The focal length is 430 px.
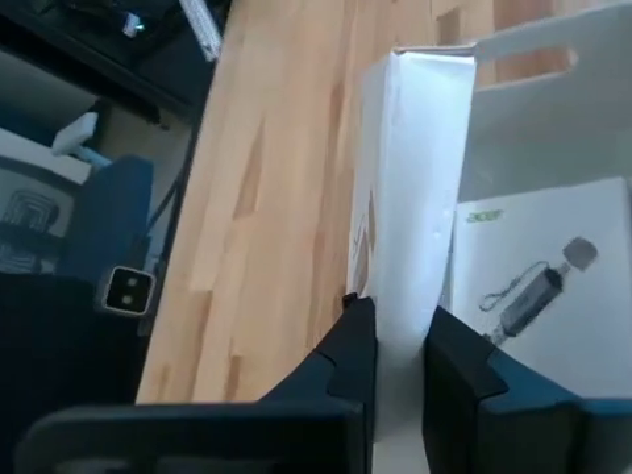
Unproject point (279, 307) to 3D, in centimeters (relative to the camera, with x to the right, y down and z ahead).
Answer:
(-2.7, 5.5, 33.7)

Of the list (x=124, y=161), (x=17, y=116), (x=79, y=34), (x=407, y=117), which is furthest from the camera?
(x=17, y=116)

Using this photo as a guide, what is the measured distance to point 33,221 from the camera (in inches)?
71.25

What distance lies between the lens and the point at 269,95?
457mm

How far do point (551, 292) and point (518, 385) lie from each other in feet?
0.497

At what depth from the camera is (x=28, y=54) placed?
2.452 metres

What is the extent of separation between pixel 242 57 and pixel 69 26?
2162 mm

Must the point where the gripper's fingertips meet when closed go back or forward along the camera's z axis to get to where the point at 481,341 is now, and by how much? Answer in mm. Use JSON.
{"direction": "back", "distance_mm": 31}

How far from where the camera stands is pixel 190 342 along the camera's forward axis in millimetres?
402

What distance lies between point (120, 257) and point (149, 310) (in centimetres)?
107.0

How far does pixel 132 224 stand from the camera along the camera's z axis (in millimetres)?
1517

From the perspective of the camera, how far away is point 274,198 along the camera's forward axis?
15.34 inches

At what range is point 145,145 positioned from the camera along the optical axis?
305.0 centimetres

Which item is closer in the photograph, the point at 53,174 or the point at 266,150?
the point at 266,150

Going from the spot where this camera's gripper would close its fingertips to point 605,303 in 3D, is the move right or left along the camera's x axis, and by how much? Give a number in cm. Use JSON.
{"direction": "right", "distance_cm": 10.7}

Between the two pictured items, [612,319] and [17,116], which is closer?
[612,319]

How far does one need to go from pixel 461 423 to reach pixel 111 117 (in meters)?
3.399

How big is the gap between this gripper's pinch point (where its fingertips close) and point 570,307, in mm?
122

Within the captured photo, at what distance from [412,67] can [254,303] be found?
305 millimetres

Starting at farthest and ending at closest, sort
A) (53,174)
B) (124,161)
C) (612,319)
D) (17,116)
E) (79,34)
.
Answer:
1. (17,116)
2. (79,34)
3. (53,174)
4. (124,161)
5. (612,319)

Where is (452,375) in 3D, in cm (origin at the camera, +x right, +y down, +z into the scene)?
(2.2, 2.2, 6.7)

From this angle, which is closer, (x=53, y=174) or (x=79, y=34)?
(x=53, y=174)

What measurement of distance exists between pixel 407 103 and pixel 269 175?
0.339m

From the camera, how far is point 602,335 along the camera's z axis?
175mm

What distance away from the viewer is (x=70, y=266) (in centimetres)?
171.7

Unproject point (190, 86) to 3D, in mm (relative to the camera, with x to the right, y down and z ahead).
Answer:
(-741, -899, 2627)

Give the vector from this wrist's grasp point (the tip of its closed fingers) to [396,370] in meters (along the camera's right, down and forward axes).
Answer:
(-0.004, 0.008, -0.023)
